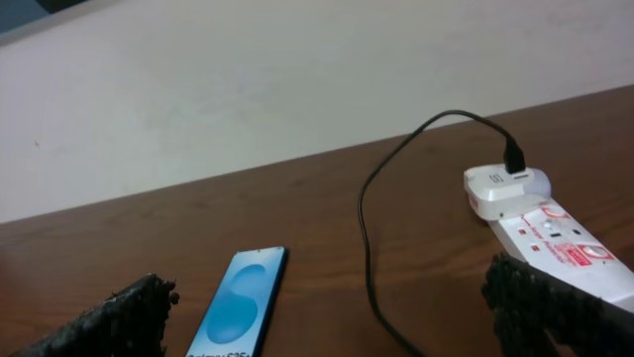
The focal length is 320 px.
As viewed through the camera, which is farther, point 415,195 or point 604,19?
point 604,19

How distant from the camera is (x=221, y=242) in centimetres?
45.7

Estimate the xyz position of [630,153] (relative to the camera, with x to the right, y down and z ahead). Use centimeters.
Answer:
(38.0, -2.9, 38.3)

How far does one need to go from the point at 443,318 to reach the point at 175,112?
56.9 centimetres

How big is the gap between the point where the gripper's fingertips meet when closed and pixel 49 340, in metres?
0.061

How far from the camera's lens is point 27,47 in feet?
1.931

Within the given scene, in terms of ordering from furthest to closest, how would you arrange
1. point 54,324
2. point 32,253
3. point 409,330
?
point 32,253, point 54,324, point 409,330

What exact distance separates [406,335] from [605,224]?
22.3 cm

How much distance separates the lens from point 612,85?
1.719 feet

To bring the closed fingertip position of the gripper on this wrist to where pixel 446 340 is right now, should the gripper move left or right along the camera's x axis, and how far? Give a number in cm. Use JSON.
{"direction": "right", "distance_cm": 10.4}

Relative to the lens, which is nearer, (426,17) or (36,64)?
(426,17)

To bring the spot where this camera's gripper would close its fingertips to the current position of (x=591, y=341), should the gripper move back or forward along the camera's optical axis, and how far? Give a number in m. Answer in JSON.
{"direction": "back", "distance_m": 0.036}

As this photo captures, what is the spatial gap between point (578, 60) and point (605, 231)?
0.354 meters

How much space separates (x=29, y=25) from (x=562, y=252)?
2.772ft

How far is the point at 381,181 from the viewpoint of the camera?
47.9 centimetres

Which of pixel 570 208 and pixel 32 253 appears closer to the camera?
pixel 570 208

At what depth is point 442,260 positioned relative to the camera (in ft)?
1.051

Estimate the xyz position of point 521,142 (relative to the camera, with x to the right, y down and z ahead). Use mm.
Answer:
(305, -51, 468)

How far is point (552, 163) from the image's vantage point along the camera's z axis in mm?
407

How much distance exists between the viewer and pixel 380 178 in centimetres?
48.8

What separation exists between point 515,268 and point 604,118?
0.546 metres

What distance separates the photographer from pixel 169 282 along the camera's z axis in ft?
1.321

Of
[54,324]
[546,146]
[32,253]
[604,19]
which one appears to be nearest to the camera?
[54,324]

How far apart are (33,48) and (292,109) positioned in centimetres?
49.2

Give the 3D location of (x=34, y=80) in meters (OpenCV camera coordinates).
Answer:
(-0.543, -0.187, 0.617)

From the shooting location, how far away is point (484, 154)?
1.531 feet

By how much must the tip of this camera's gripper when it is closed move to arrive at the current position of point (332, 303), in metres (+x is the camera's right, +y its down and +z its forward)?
(0.018, 0.088, 0.216)
